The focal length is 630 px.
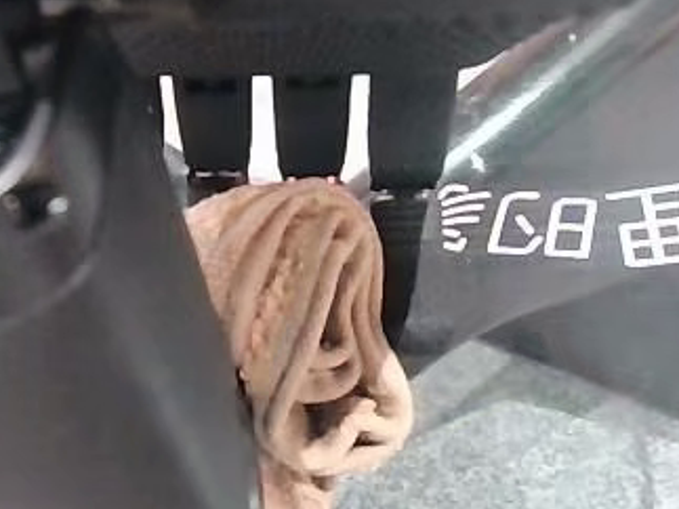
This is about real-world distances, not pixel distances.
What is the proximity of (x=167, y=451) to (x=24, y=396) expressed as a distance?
19 millimetres

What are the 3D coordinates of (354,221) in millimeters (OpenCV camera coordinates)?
(2, -5, 94)

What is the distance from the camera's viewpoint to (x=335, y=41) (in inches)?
2.93

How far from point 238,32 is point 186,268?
0.088 ft

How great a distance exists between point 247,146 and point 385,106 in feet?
0.095

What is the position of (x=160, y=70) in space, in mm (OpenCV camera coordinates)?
(-21, -22, 74)

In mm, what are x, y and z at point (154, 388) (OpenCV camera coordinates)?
(-20, 14, 67)

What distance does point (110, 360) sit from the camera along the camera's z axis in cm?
6.1

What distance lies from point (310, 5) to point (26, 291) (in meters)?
0.035

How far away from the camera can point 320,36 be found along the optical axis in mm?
73

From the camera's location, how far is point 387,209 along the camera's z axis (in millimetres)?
125

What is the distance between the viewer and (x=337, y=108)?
4.66 inches

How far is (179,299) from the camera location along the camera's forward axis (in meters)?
0.070

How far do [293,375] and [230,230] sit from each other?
22mm

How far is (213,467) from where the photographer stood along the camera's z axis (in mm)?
79

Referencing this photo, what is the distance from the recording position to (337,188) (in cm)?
9.6

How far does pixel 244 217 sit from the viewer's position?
0.291ft
